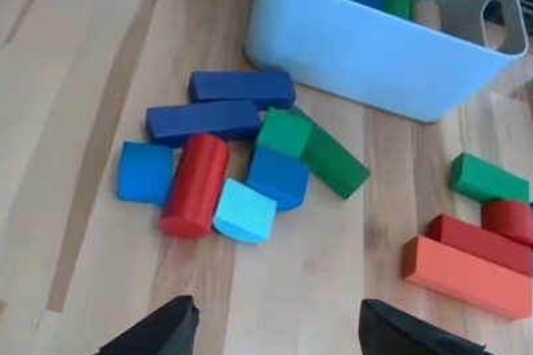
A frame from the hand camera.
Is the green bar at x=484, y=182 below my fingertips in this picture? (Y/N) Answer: N
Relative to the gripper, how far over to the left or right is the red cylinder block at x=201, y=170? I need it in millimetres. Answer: 33 mm left
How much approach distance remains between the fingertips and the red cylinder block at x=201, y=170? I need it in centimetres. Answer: ~16.4 cm
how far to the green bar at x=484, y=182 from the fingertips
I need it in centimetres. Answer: ~30.2 cm
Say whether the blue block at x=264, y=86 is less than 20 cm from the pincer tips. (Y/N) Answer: N
